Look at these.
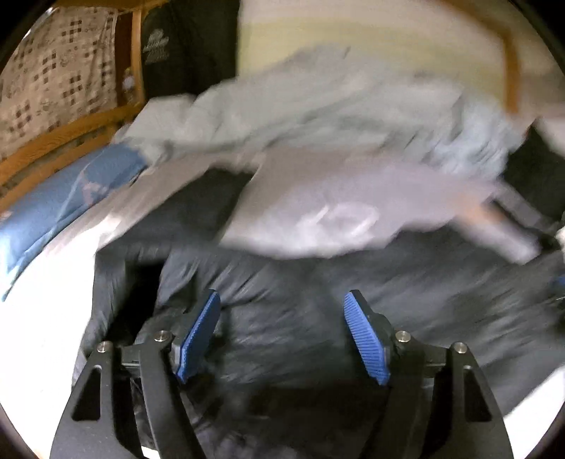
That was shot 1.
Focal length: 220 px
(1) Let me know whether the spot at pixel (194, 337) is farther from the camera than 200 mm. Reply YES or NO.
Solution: NO.
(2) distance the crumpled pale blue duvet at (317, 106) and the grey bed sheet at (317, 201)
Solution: About 321 mm.
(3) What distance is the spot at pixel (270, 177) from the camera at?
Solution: About 440 mm.
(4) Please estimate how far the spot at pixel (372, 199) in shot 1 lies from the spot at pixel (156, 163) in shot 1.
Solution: About 598 mm.
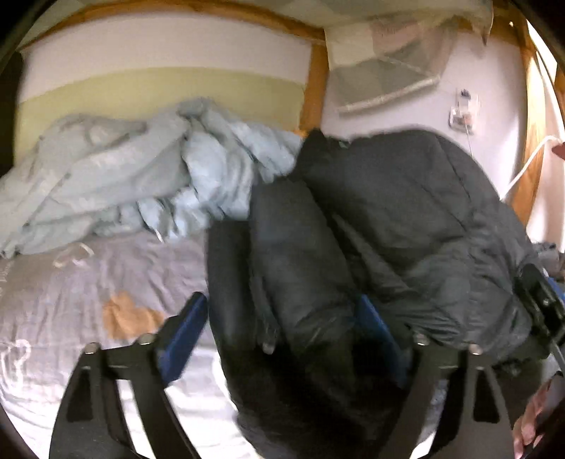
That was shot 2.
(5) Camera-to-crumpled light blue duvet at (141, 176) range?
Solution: About 460 mm.
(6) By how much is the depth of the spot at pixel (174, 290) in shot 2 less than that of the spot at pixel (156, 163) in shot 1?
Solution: 186 mm.
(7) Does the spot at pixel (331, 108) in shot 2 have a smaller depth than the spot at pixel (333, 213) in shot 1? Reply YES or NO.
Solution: NO.
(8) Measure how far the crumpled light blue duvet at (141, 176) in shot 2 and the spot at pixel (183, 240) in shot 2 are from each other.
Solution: About 207 mm.
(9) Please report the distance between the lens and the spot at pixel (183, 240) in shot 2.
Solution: About 530 mm.
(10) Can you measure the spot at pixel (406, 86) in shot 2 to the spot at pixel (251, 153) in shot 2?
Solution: About 581 mm.
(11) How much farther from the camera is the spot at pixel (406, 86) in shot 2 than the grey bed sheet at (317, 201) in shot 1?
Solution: 150 mm.
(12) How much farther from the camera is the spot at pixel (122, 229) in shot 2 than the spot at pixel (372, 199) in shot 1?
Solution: 138 mm.
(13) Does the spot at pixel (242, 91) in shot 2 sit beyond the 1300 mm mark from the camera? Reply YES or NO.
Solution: NO.
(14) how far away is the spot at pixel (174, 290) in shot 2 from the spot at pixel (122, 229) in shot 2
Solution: About 315 mm.
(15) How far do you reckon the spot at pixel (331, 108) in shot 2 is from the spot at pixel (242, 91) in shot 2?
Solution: About 438 mm.
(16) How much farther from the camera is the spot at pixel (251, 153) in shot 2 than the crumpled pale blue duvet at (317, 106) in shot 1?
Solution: 146 mm.
